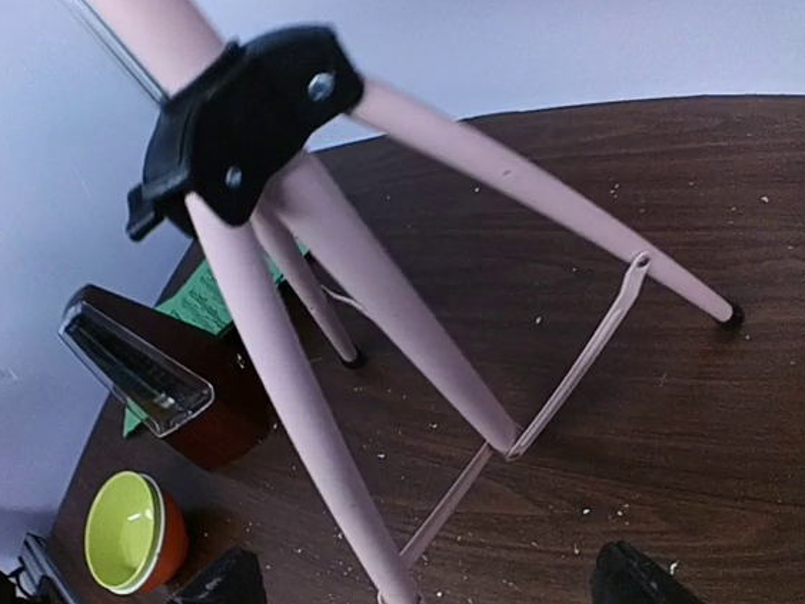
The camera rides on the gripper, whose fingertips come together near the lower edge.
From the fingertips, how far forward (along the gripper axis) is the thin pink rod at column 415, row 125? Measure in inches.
Roughly 2.9 inches.
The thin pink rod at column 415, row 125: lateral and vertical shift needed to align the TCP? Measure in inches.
Left 0.1 inches, then up 3.3 inches.
